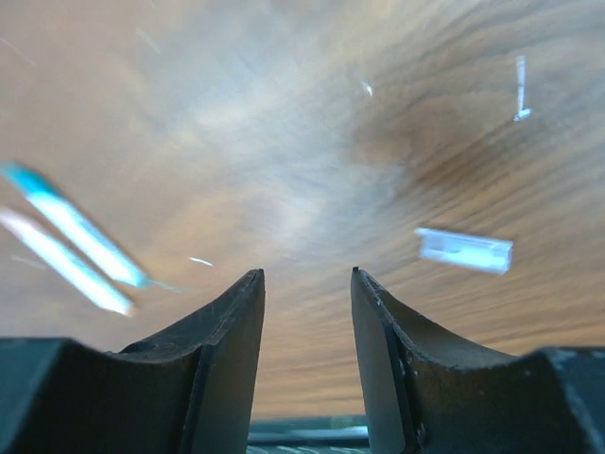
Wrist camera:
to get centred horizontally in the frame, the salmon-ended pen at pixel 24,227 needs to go right.
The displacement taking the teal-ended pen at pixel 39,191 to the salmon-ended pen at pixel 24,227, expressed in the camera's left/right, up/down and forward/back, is 42 mm left, 30 mm down and 37 mm forward.
